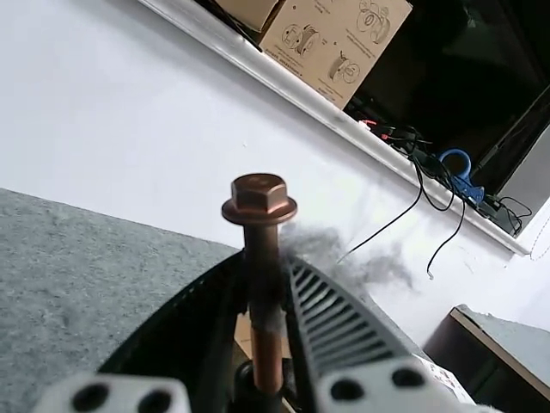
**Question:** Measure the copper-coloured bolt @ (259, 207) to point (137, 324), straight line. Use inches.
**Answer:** 10.2 inches.

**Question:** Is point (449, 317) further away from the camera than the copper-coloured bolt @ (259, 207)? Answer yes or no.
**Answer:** Yes.

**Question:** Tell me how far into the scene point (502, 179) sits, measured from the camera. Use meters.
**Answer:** 1.024 meters.

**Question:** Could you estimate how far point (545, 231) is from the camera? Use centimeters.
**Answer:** 107.1 centimeters.

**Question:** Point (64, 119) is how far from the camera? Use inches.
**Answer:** 15.5 inches.

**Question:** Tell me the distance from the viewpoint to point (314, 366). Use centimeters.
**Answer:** 8.5 centimeters.

